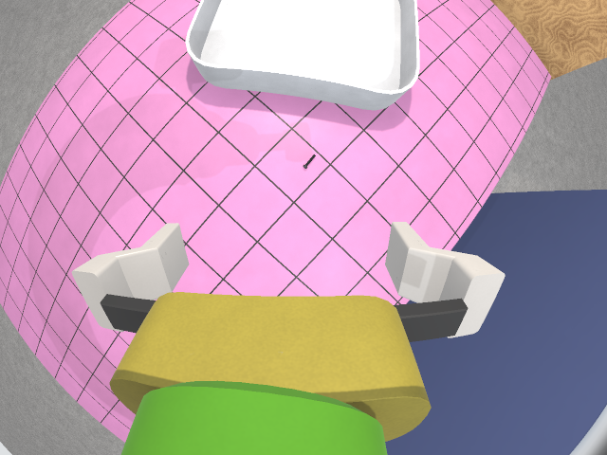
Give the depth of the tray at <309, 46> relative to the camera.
approximately 10.1 inches
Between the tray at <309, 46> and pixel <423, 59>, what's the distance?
approximately 5.9 inches
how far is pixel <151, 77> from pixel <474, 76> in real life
approximately 16.9 inches
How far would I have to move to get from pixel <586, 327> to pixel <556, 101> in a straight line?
approximately 62.8 inches
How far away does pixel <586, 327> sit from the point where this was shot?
approximately 9.5 inches
